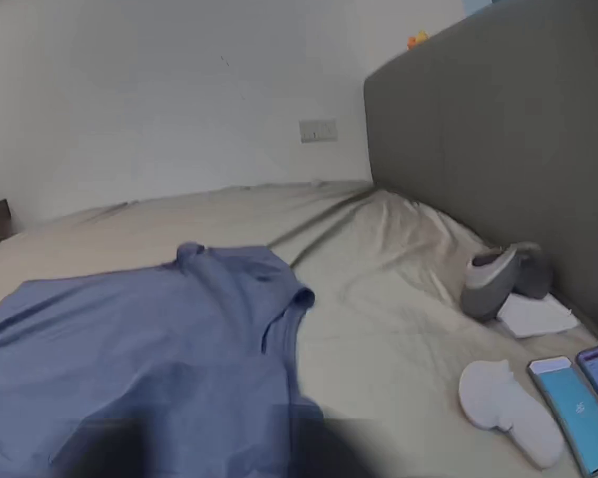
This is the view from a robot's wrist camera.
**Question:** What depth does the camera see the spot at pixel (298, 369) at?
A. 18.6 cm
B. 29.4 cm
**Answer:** B

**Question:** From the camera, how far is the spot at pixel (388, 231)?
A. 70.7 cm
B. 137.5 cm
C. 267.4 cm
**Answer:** A

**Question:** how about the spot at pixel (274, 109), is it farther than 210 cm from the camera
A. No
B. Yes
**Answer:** A

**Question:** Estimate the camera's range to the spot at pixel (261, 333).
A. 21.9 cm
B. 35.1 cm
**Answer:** B

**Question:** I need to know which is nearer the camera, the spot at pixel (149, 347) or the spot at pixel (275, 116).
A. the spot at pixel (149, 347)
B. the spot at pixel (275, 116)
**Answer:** A

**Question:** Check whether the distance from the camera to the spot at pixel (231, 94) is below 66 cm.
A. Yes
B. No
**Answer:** B

